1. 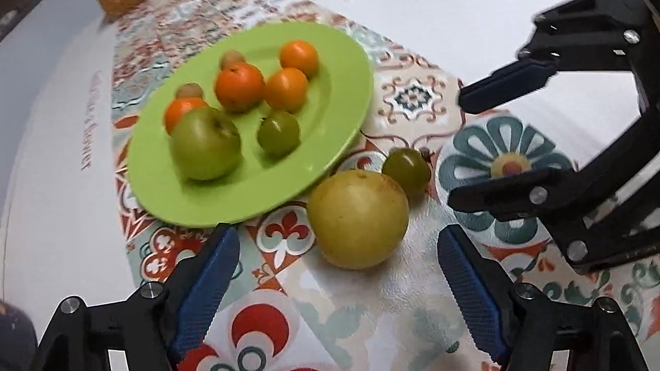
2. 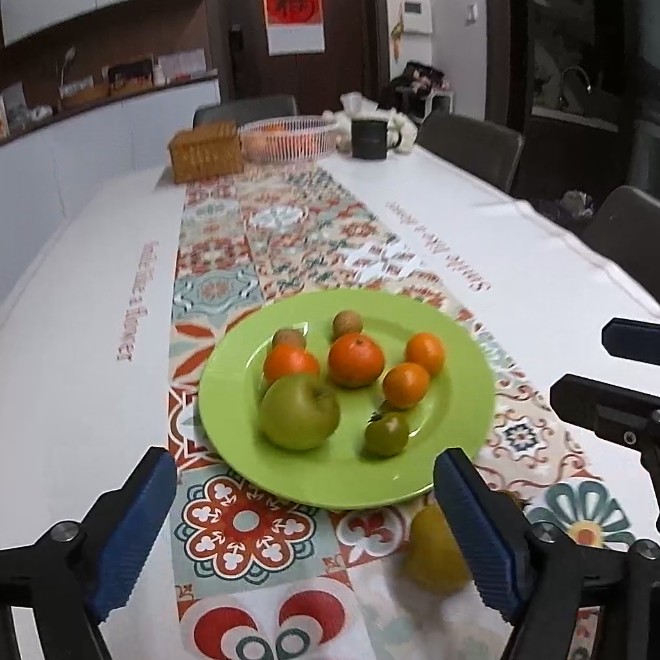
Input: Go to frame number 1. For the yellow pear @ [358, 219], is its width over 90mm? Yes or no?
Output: no
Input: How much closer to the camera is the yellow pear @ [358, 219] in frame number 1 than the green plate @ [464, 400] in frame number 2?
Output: 131mm
